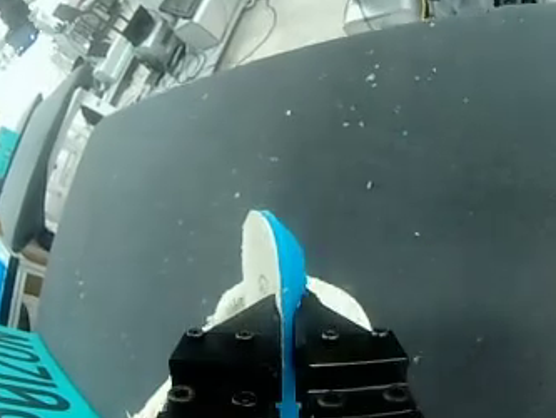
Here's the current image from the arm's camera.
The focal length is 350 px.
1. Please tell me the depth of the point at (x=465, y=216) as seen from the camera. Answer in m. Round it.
About 0.15 metres
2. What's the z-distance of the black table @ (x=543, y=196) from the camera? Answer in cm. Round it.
About 13 centimetres
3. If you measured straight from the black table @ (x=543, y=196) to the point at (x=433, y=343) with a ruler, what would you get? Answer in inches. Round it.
About 3 inches
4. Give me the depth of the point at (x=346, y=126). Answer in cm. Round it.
About 22 centimetres
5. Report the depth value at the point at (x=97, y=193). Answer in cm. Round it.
About 45 centimetres
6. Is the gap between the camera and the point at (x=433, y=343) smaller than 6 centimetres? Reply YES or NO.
NO
